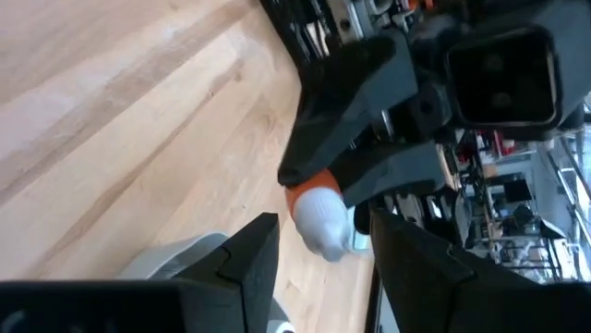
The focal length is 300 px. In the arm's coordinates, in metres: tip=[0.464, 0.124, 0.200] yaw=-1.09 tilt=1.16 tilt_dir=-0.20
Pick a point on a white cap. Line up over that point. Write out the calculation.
White cap: at (321, 217)
Going straight down, the gripper lands at: (326, 218)
Gap right in the picture ≈ -0.010 m
Gap up in the picture ≈ -0.003 m
Picture right, in the arm's axes = (cos(yaw), sin(yaw)) = (cos(-1.09), sin(-1.09)) = (0.462, -0.887)
Picture up, in the arm's axes = (-sin(yaw), cos(yaw)) = (0.887, 0.462)
Move = gap right · picture right + gap up · picture up = -0.010 · (0.462, -0.887) + (-0.003) · (0.887, 0.462) = (-0.007, 0.007) m
New position = tip + move = (0.464, 0.124) + (-0.007, 0.007) = (0.457, 0.131) m
Length of the move = √((-0.007)² + 0.007²) = 0.010 m
Already lined up (within 0.02 m)? 0.010 < 0.02, so yes
